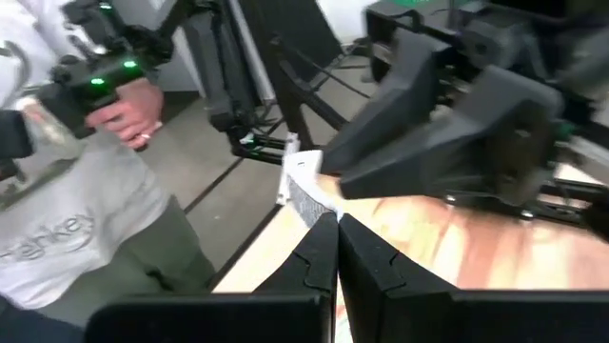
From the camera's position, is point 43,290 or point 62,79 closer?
point 62,79

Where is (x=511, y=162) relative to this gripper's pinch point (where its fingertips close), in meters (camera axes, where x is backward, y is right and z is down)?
(-0.023, 0.076, -0.022)

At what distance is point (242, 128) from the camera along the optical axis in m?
0.860

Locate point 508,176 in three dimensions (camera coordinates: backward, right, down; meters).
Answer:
(-0.137, 0.089, 0.002)

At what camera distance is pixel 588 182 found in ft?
1.522

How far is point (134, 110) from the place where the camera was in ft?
1.430

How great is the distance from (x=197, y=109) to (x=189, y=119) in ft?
0.835

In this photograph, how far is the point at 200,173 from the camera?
8.756 feet

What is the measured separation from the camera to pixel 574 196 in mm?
453

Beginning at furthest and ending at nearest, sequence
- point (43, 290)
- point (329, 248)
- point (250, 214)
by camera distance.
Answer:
point (250, 214) > point (43, 290) > point (329, 248)

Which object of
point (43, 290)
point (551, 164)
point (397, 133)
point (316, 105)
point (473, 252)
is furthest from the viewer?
point (43, 290)

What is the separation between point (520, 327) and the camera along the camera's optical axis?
0.118 feet

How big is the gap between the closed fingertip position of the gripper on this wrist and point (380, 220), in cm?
45.9

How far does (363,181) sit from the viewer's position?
0.432 feet

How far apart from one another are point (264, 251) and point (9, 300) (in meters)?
0.634

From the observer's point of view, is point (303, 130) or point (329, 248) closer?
point (329, 248)

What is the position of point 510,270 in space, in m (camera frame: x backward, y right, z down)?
(-0.414, 0.272, 0.134)

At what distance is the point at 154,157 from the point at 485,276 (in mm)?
3394

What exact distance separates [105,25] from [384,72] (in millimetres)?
428

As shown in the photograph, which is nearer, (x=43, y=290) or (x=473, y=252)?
(x=473, y=252)

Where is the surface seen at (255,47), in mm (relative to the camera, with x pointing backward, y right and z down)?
(-565, -101, -228)

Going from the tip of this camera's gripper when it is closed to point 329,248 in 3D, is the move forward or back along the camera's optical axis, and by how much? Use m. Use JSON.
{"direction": "back", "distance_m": 0.032}

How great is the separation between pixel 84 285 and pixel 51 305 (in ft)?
0.243

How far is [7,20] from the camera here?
20.34 inches

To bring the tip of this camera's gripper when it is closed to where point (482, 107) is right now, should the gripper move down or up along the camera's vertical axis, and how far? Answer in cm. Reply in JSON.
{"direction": "up", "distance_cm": 4.4}

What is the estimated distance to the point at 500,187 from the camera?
0.144 m

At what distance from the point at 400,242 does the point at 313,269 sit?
46.8cm
